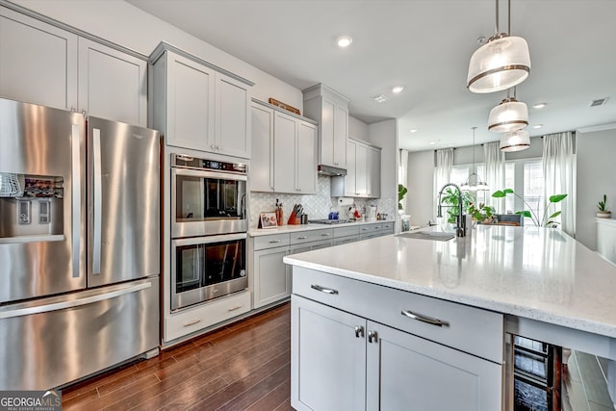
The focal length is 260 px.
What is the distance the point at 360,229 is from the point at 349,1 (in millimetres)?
3035

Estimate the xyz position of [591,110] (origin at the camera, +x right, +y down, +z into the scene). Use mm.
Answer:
(5082, -1708, 4691)

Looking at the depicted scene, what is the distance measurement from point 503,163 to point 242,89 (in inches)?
276

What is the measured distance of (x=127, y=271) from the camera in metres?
1.92

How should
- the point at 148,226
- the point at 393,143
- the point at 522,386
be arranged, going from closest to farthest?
the point at 522,386
the point at 148,226
the point at 393,143

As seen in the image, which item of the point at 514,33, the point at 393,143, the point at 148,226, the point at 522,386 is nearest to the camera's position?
the point at 522,386

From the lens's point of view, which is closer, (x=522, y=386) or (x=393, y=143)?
(x=522, y=386)

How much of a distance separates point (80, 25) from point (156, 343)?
2.57 metres

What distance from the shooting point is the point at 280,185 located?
11.5 feet

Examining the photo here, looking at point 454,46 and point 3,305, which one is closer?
point 3,305

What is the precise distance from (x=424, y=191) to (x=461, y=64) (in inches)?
206

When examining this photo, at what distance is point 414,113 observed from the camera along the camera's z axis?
4.94m

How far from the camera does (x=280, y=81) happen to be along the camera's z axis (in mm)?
3766

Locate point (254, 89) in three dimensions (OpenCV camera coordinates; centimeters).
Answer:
(-69, -150, 340)

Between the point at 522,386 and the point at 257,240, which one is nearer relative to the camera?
the point at 522,386

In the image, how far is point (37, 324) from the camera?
1541mm

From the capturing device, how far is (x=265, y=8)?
92.2 inches

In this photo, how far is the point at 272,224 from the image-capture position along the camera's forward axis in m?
3.42

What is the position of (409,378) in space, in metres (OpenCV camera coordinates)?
(0.39, 0.67, 1.01)

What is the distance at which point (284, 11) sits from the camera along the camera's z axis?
93.3 inches

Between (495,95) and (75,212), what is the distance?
5419mm

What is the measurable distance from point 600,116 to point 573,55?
325 cm

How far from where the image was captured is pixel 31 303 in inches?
60.4
